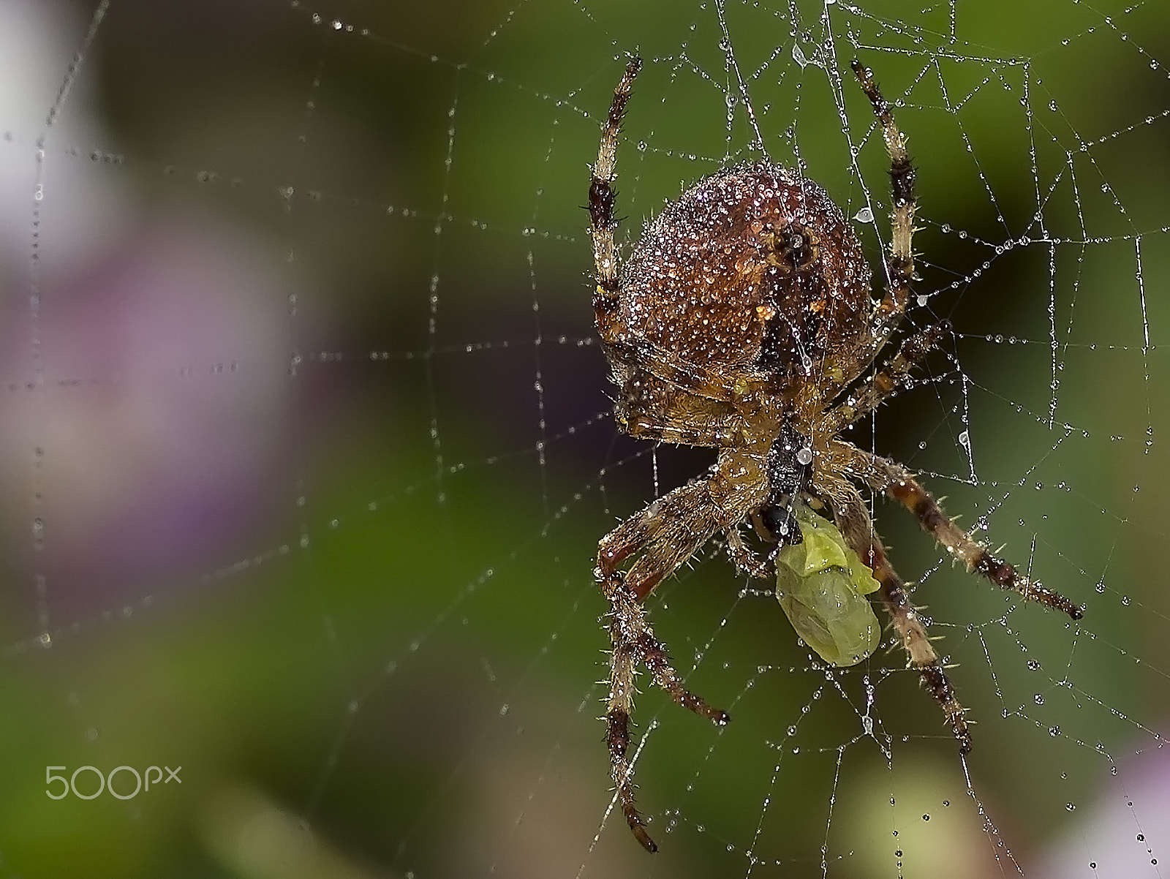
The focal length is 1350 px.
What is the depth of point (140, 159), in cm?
6.1
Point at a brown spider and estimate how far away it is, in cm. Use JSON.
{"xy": [758, 397], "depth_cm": 5.5}
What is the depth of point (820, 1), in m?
0.06
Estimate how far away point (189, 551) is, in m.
0.06
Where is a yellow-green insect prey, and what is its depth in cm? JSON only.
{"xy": [826, 591], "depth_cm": 5.1}
